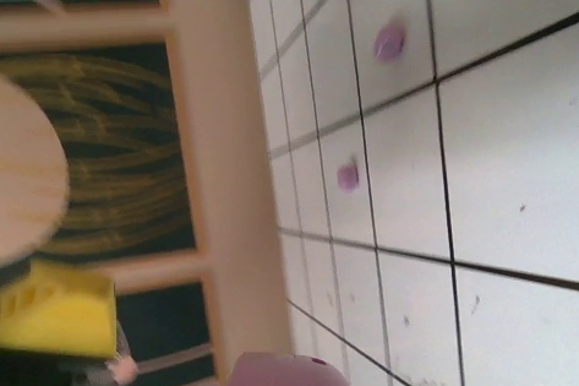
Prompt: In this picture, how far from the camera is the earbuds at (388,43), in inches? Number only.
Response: 11.2

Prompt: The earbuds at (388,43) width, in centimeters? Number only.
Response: 1.9

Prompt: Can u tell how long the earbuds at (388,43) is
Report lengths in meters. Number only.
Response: 0.028

